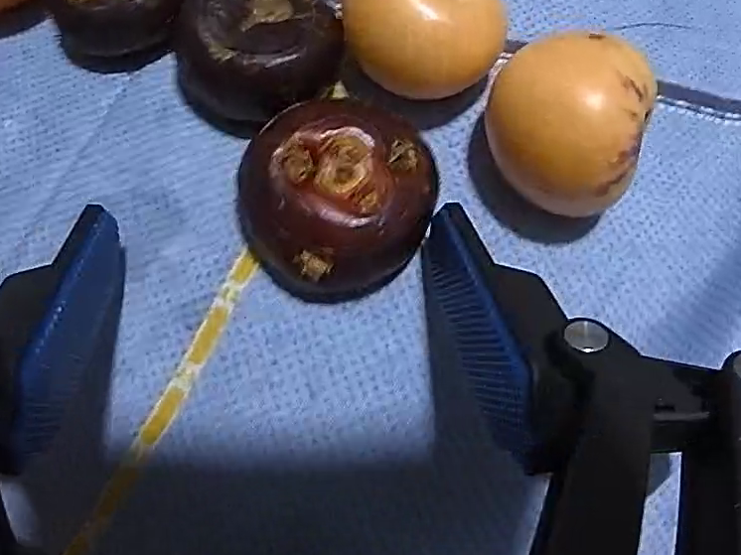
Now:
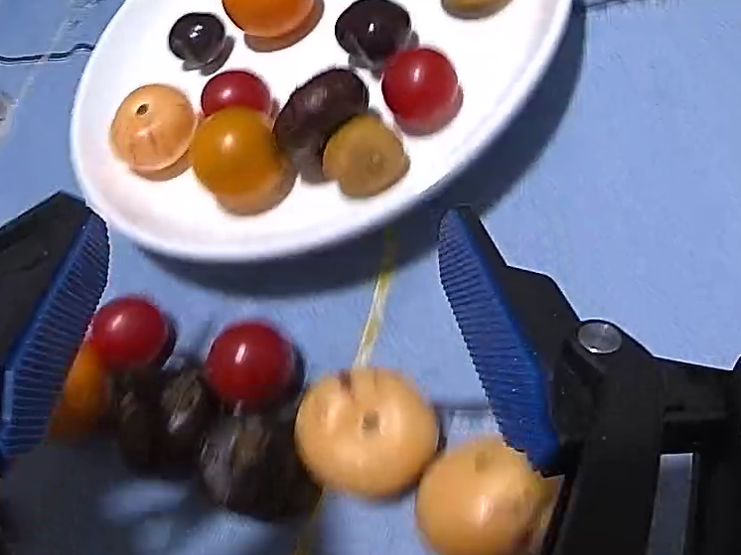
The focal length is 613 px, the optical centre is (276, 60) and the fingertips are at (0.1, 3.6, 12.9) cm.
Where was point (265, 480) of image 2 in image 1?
[286, 41]
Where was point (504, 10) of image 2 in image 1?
out of view
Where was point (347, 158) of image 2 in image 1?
out of view
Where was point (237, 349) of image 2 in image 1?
out of view
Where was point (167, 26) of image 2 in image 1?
out of view
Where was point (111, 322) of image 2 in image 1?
out of view
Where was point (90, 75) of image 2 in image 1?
out of view
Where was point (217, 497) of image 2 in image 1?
[209, 57]
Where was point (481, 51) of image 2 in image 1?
out of view
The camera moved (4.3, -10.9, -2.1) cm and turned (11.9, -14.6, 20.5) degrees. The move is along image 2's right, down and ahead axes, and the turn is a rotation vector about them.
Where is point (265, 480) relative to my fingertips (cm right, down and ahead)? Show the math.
Match in image 1: (286, 41)
Lens distortion: too large to triangulate
Depth by eye ≈ 15.2 cm
Right of the camera ≈ -0.3 cm
Down from the camera ≈ 12.6 cm
Offset = (right, down, depth) - fingertips = (-0.3, 12.6, 15.2) - (0.1, 3.6, 12.9) = (-0.4, 9.0, 2.3) cm
Between the fingers? no
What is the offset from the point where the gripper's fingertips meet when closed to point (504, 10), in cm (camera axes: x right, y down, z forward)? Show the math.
Match in image 1: out of view, so can't triangulate
Depth by eye ≈ 24.9 cm
Right of the camera ≈ 9.7 cm
Down from the camera ≈ -2.1 cm
Offset = (right, down, depth) - fingertips = (9.7, -2.1, 24.9) - (0.1, 3.6, 12.9) = (9.6, -5.7, 12.0) cm
Between the fingers? no
